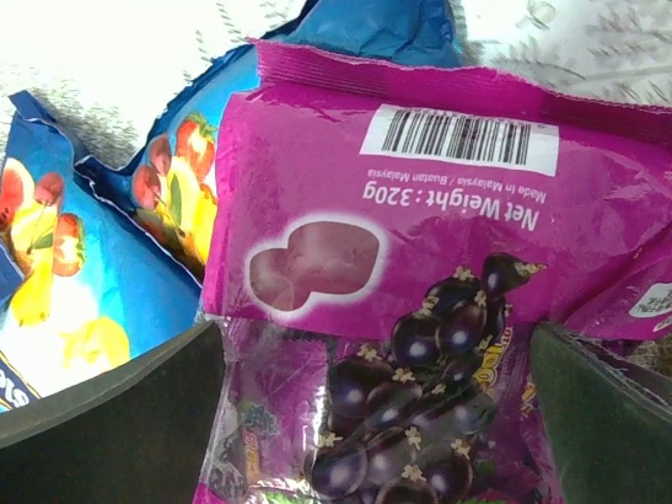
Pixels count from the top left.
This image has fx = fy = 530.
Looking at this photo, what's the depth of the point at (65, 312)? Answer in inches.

10.0 in

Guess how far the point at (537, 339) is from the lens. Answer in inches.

5.1 in

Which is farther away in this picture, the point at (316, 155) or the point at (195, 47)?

the point at (195, 47)

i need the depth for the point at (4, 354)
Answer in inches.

10.9 in

